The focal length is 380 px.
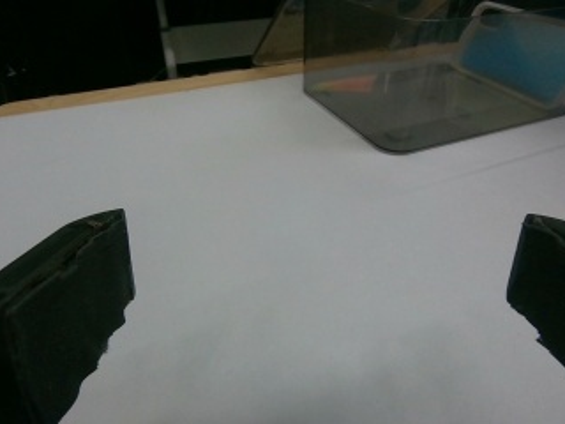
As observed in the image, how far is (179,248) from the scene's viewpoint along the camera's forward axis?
223 mm

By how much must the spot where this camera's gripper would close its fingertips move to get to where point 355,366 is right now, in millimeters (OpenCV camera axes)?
(22, 59, 52)

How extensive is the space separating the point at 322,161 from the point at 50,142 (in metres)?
0.229

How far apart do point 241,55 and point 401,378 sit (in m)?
1.813

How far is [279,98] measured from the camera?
0.397m

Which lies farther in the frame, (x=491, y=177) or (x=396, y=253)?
(x=491, y=177)

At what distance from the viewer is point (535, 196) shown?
0.262 m

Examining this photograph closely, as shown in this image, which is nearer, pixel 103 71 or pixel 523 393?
pixel 523 393

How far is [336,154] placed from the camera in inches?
12.02

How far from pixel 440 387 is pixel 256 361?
7.8 centimetres

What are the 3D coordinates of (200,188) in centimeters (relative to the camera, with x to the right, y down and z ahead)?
(-5.8, -1.7, 27.1)

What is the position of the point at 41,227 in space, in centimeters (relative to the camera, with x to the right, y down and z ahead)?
(-15.0, 0.9, 23.9)

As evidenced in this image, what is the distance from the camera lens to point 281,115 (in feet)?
1.187

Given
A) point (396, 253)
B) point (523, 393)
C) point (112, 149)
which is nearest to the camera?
point (523, 393)

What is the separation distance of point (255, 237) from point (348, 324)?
3.06 inches

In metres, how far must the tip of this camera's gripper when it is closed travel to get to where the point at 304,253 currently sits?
0.107

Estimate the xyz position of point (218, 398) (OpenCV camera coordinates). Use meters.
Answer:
(-0.026, 0.076, 0.155)

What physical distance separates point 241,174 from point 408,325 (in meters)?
0.160

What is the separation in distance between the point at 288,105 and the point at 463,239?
8.70 inches

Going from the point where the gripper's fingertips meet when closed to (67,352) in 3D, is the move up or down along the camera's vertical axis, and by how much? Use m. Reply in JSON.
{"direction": "down", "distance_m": 0.017}

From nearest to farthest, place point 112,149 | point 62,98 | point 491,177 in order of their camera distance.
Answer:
point 491,177, point 112,149, point 62,98

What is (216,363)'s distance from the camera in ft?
0.548

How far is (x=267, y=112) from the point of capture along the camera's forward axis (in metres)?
0.369

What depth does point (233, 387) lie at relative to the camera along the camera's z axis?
159mm

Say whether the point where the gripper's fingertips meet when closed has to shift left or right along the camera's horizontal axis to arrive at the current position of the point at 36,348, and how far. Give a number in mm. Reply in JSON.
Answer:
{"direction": "left", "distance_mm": 48}

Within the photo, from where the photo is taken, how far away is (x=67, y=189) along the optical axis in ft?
0.881

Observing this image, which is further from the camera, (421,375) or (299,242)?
(299,242)
